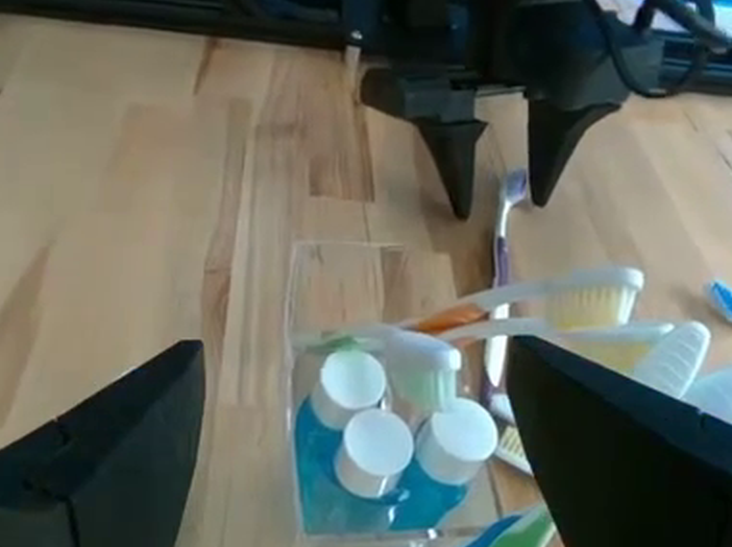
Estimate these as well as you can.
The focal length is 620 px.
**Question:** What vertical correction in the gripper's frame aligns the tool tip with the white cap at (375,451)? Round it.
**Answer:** Down: 0.07m.

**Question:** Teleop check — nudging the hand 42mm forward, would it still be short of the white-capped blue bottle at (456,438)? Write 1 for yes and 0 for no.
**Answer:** 1

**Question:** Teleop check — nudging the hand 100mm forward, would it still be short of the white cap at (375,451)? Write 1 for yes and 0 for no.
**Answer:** 0

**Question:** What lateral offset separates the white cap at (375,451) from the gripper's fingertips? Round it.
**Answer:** Right: 0.01m.

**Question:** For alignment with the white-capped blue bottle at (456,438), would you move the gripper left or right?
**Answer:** Right.

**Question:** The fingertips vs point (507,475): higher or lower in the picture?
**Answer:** Higher.

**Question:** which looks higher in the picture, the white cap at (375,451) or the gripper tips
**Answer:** The gripper tips.

